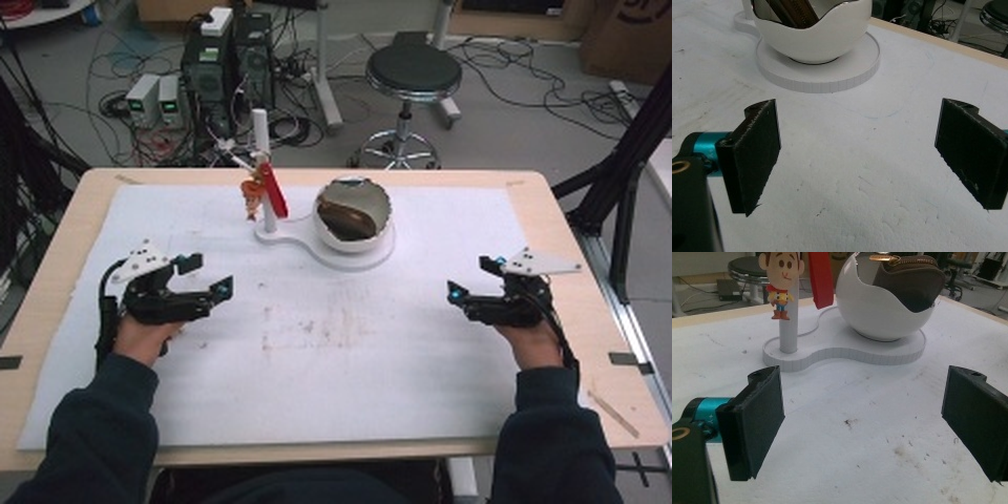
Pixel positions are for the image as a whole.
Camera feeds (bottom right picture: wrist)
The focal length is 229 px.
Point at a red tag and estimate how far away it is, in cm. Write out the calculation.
Pixel: (820, 278)
Edges: (811, 281), (833, 278)
Size in pixels = sqrt((833 - 811)^2 + (281 - 278)^2) = 22 px
Real size ≈ 2.0 cm
Distance from the camera = focal length * real size / size in pixels = 229 * 2.0 / 22 = 20.8 cm
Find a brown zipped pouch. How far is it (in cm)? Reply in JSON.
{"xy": [906, 278], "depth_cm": 24.7}
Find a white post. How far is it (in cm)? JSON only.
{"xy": [789, 331], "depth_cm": 25.0}
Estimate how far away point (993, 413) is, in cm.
7.3
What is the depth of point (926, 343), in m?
0.36
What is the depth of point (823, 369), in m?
0.27
